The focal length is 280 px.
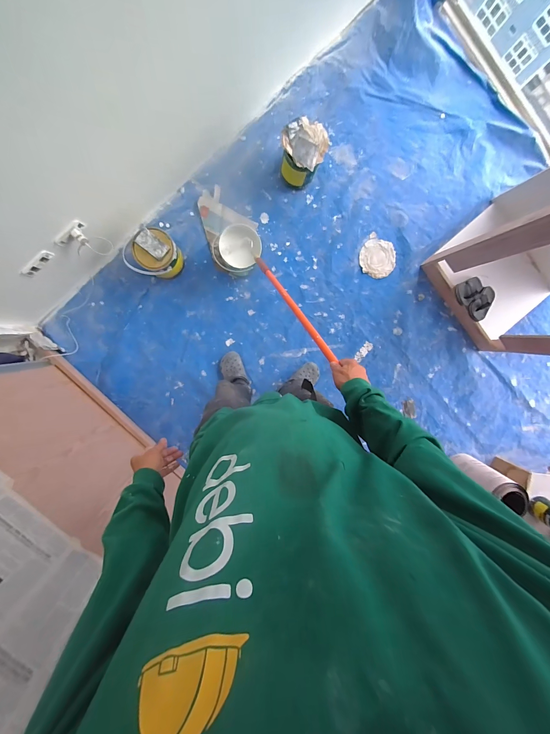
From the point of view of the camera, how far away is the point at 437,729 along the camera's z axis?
132 millimetres

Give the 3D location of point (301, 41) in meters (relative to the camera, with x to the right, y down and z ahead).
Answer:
(0.113, -1.368, 1.178)

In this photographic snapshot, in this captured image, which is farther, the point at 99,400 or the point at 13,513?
the point at 99,400

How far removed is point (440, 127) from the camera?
1.347 m

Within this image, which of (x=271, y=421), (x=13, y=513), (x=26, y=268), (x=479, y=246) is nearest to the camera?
(x=271, y=421)

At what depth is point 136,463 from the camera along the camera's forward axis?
0.588 meters

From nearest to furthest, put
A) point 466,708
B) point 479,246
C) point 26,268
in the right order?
point 466,708 < point 26,268 < point 479,246

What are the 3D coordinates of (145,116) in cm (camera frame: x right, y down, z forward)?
(-52.9, -102.5, 114.7)

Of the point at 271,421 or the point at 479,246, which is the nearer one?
the point at 271,421

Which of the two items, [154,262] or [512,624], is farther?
[154,262]

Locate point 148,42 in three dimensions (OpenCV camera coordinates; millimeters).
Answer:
(-453, -1165, 1007)

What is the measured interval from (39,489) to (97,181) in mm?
1205

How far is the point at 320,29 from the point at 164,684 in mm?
1926

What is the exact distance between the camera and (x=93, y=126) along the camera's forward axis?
1.084 m

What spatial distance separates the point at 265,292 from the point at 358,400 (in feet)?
3.069

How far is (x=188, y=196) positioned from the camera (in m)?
1.258

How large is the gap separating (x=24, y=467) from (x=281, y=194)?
1400 millimetres

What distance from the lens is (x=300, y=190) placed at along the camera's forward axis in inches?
51.65

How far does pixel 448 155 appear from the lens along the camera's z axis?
136.0cm

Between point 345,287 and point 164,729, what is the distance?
1.420 m

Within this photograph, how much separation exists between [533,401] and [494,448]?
1.108 ft

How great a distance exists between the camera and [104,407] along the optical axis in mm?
1188

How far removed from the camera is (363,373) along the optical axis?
0.611 metres
